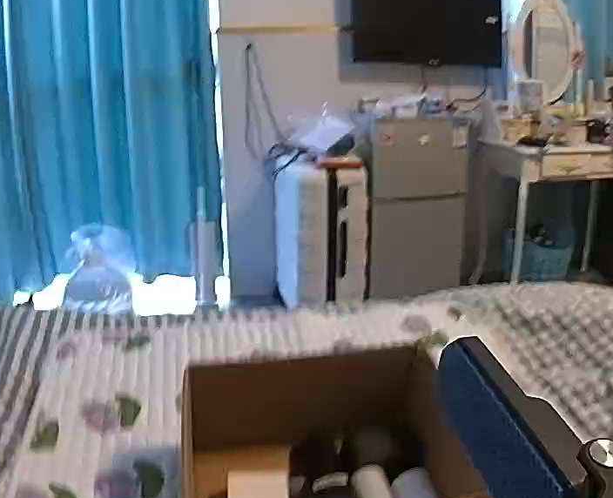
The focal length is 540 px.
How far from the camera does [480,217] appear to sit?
7.741ft

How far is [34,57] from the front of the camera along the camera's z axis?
1.974m

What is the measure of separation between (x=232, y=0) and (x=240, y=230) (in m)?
0.996

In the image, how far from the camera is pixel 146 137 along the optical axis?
7.220 ft

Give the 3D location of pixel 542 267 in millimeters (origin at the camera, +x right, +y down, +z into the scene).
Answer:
(1017, 101, 2142)

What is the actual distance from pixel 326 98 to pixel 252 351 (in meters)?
1.757

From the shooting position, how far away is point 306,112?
7.282 ft

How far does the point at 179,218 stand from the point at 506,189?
145.4cm

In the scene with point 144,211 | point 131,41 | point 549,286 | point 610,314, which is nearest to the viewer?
point 610,314

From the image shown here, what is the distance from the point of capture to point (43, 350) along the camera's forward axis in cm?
57.1

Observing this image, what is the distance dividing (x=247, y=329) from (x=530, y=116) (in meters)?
1.956

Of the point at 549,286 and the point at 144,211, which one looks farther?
the point at 144,211

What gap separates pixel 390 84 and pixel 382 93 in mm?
53

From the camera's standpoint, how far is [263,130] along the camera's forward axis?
222.1cm

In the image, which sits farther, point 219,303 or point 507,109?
point 219,303

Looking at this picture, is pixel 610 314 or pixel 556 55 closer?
pixel 610 314

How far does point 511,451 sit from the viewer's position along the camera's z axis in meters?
0.084

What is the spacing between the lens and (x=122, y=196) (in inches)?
88.94

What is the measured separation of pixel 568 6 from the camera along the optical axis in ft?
7.165

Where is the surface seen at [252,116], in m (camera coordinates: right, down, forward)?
(-0.224, -0.557, 2.198)

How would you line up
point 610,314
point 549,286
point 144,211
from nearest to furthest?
point 610,314
point 549,286
point 144,211

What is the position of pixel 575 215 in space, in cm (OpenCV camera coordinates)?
(137.5, -13.1, 248.0)

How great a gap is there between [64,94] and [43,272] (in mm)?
825
